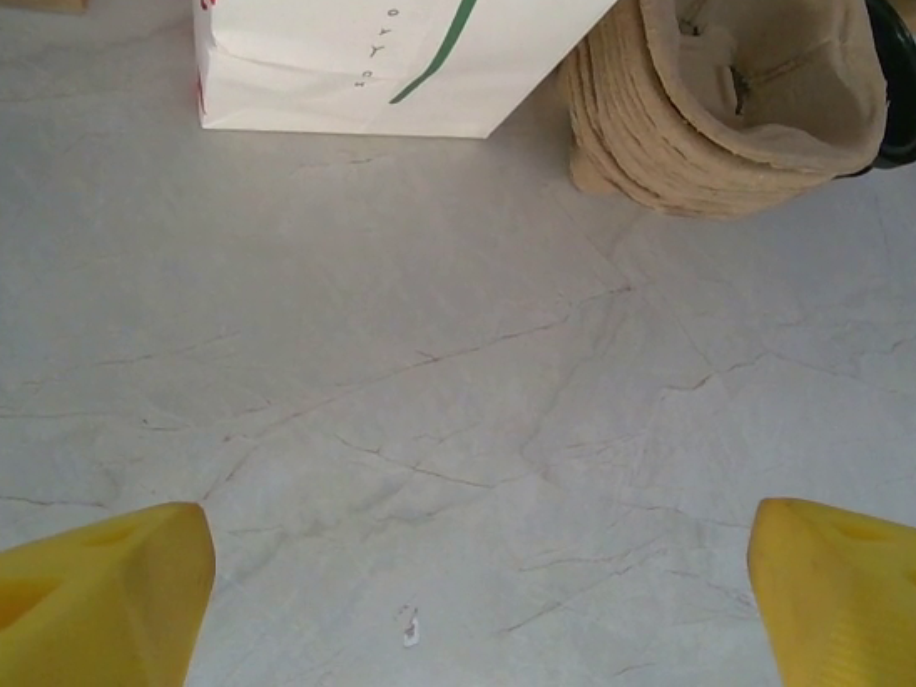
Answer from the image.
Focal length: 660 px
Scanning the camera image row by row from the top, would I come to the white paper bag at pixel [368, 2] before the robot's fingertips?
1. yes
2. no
1
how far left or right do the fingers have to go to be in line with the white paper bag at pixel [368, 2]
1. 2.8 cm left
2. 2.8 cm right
1
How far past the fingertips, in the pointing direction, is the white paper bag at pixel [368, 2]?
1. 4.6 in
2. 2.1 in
1
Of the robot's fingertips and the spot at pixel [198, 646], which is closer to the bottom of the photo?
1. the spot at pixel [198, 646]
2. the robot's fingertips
1
